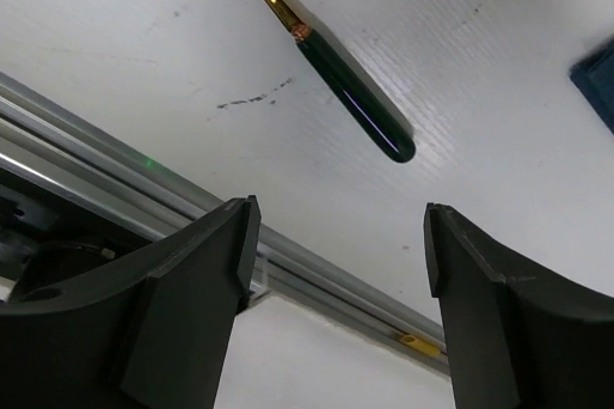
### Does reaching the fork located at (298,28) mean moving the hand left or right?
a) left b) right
a)

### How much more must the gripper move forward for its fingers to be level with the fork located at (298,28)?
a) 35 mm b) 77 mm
b)

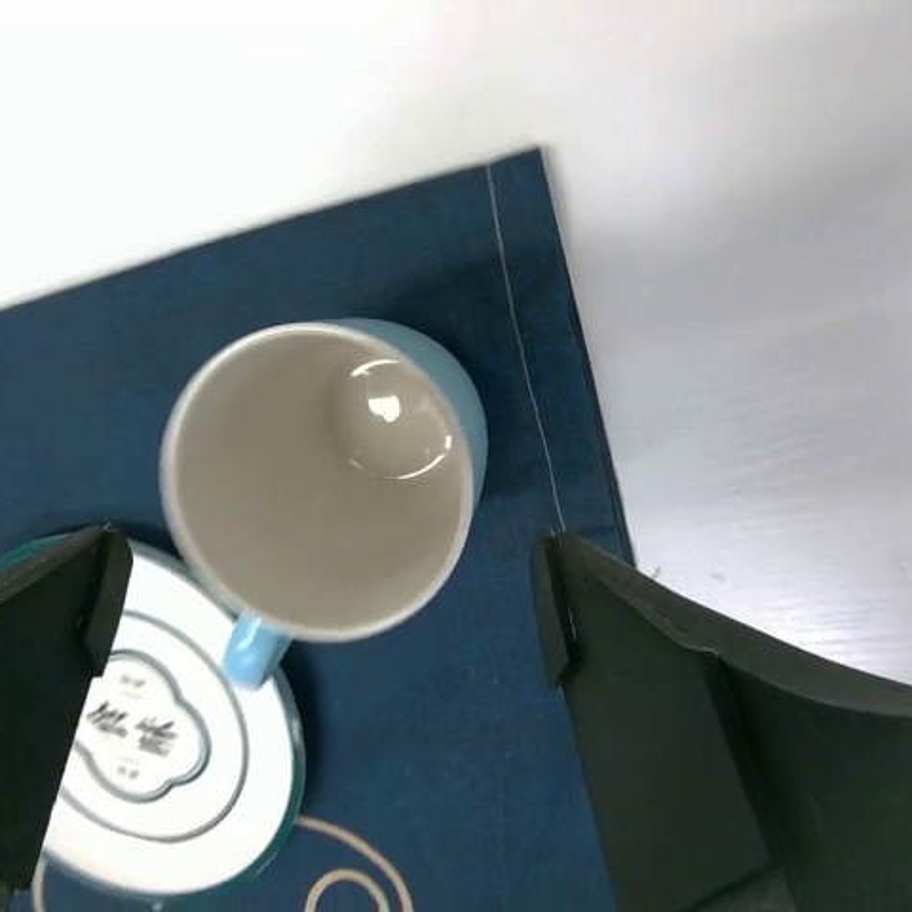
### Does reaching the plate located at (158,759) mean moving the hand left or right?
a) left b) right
a)

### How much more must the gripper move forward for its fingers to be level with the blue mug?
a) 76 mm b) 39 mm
a)

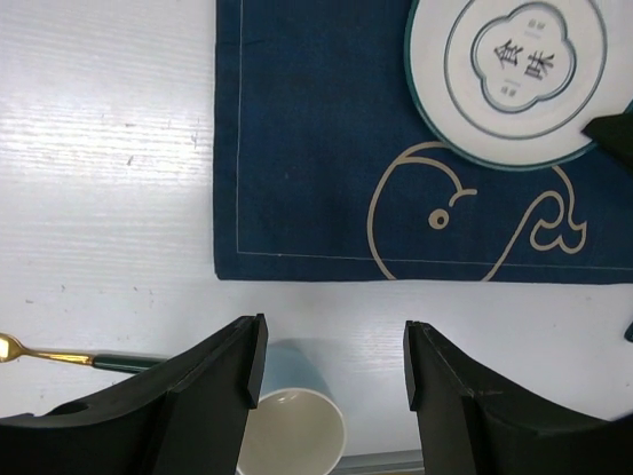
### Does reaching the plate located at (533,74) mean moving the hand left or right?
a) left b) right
b)

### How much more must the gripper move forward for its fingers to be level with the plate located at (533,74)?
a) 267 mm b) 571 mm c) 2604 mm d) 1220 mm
a)

